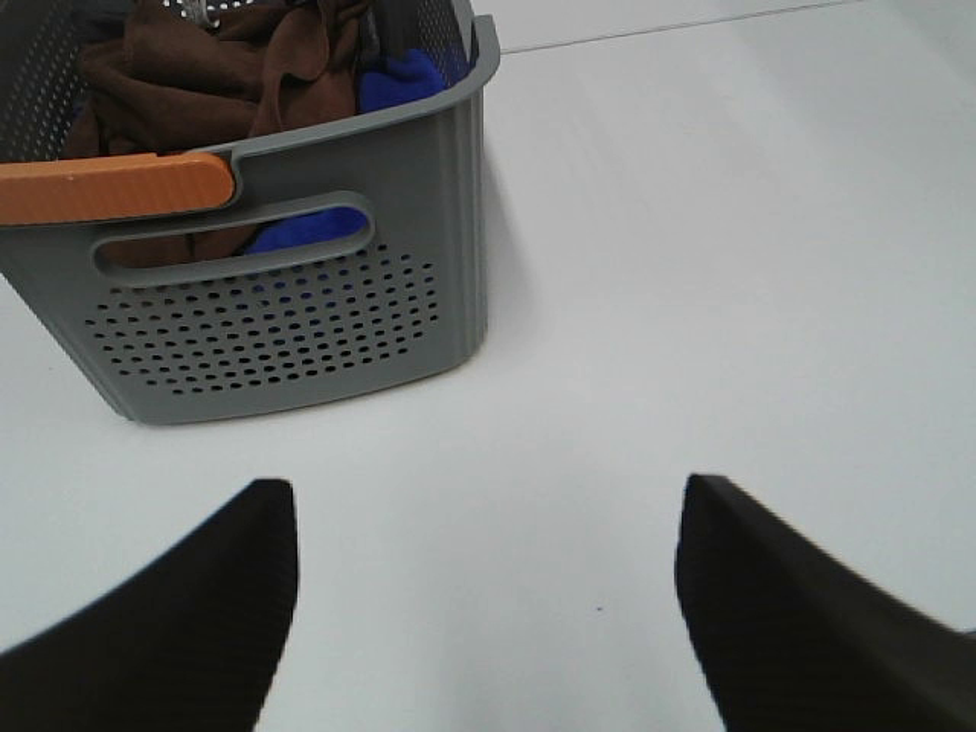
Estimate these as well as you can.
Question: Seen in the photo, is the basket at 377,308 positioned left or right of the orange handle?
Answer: Right

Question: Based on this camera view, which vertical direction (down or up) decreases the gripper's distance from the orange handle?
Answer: Up

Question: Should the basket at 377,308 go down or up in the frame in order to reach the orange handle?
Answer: Up

